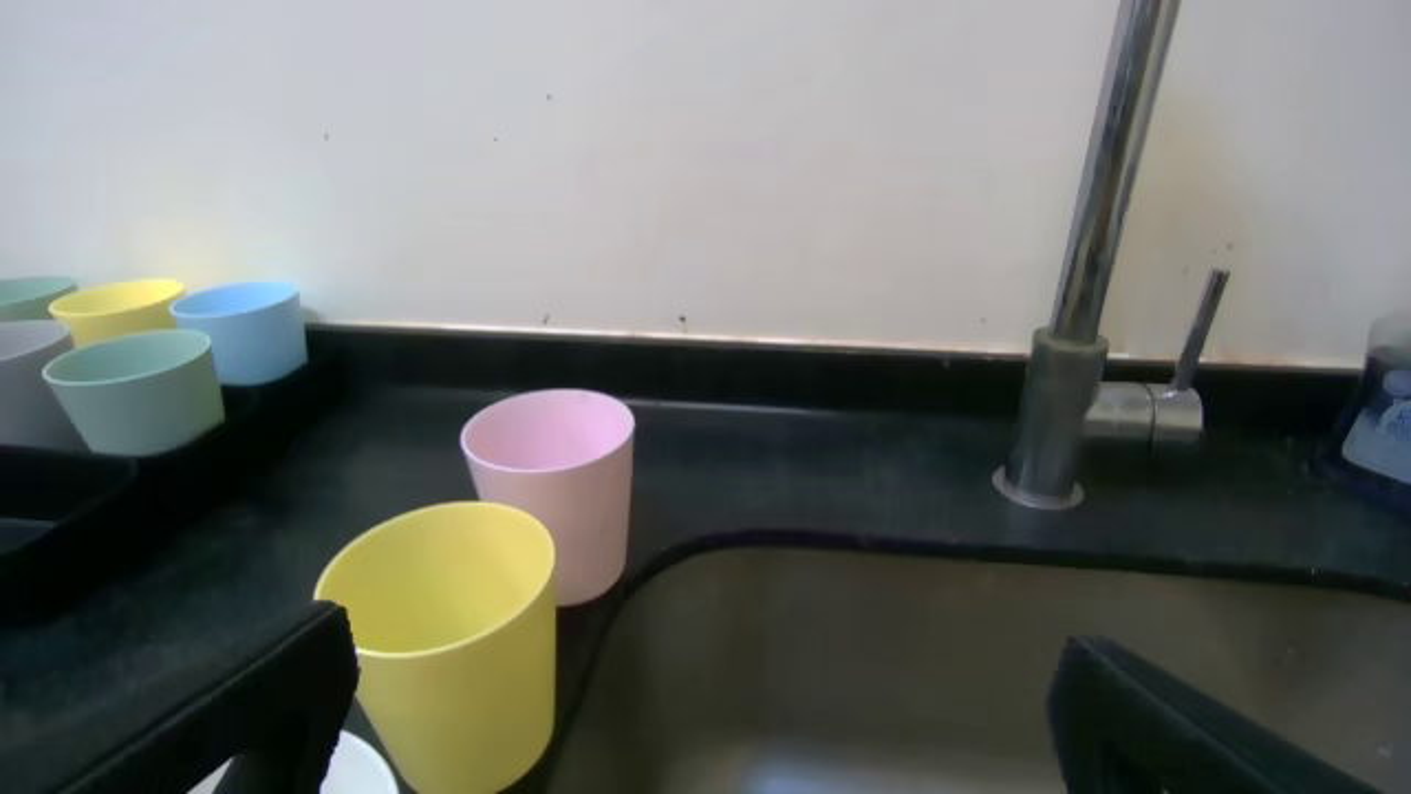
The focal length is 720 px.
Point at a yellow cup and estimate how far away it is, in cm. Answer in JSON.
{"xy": [104, 312], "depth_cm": 49.8}
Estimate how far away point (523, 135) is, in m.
0.464
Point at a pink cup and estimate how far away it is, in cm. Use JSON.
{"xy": [545, 442], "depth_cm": 35.4}
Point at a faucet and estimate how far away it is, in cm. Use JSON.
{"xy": [1074, 409], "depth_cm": 37.6}
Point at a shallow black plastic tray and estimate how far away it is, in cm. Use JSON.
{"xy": [95, 508], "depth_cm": 34.7}
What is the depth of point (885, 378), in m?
0.483
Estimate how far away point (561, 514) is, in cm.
30.7
